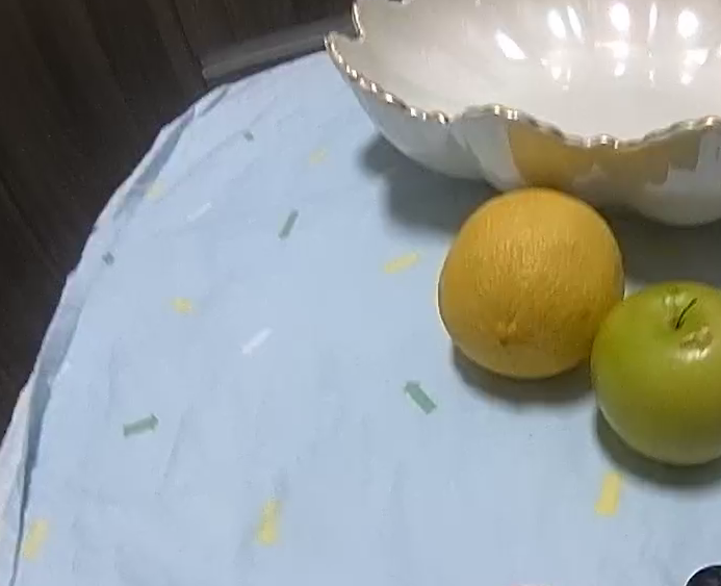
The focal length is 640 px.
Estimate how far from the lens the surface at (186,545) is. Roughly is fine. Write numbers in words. Eighteen centimetres
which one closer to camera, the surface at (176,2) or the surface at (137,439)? The surface at (137,439)
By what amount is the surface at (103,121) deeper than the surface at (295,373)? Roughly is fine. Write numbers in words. Sixty-one centimetres
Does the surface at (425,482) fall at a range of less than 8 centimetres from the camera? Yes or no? No
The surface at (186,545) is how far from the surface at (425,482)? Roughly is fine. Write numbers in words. Seven centimetres
